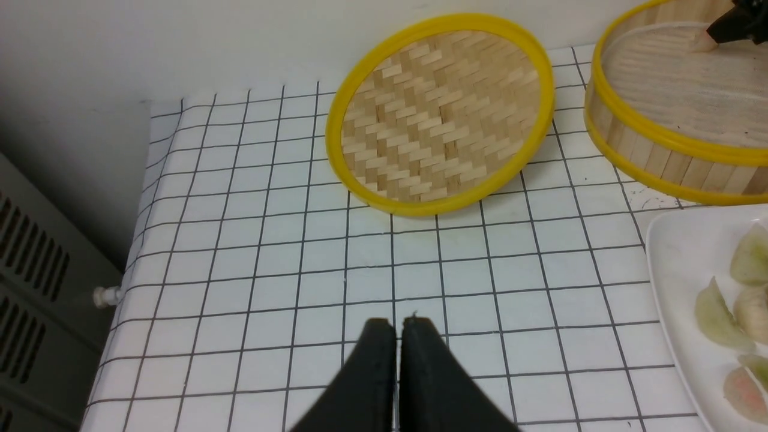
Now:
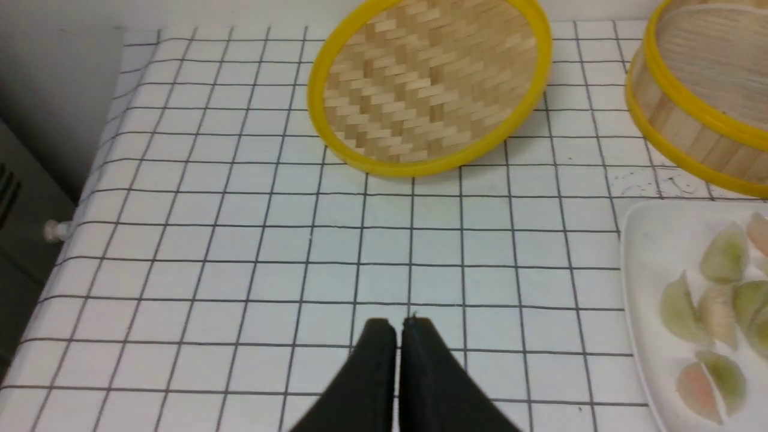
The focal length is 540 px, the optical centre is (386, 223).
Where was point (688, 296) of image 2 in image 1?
[722, 302]
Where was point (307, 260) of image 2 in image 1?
[344, 302]
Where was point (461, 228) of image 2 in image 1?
[488, 256]
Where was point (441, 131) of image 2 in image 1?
[458, 167]
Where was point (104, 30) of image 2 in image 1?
[132, 105]
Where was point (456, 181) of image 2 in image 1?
[478, 212]
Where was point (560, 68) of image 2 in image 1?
[562, 93]
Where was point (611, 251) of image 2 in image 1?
[638, 265]
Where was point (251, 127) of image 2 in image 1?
[277, 181]
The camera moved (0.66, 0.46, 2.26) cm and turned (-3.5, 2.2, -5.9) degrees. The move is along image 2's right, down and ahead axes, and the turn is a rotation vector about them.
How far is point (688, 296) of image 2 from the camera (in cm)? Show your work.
Match in image 1: (722, 302)
Lens distortion: small
Without the rotation = (722, 302) rotated by (3.5, -2.2, 5.9) degrees = (683, 299)
Parallax in x = 683 - 688 = -5 px, too small to triangulate
Depth by eye: about 45.0 cm
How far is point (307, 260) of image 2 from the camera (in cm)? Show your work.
Match in image 1: (344, 302)
Lens distortion: small
Without the rotation = (344, 302) rotated by (3.5, -2.2, 5.9) degrees = (317, 263)
Parallax in x = 317 - 307 = 10 px
Pixels from centre = 317 - 386 = -69 px
Depth = (focal length * move right - pixels from centre * move ahead) / parallax = (540 * 0.66 - (-69) * 2.26) / 10 = (356.4 - (-155.94)) / 10 = 512.34 / 10 = 51.2 cm
